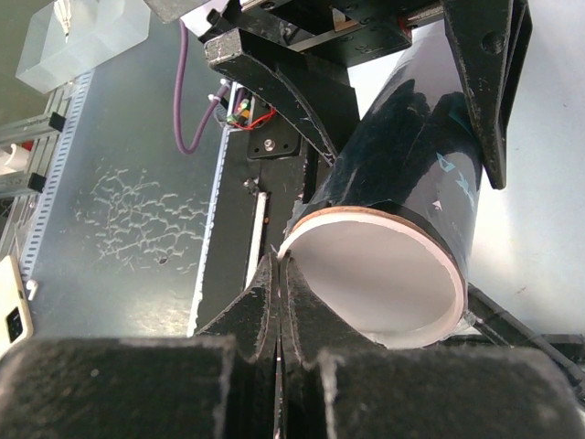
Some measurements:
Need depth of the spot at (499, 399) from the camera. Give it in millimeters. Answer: Roughly 31 millimeters
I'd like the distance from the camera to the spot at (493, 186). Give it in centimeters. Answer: Roughly 19 centimeters
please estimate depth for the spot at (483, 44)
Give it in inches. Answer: Roughly 6 inches
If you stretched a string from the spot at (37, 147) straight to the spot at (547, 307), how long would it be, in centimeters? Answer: Roughly 84 centimeters
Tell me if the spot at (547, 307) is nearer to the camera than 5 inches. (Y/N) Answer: N
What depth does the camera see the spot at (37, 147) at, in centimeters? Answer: Roughly 74 centimeters
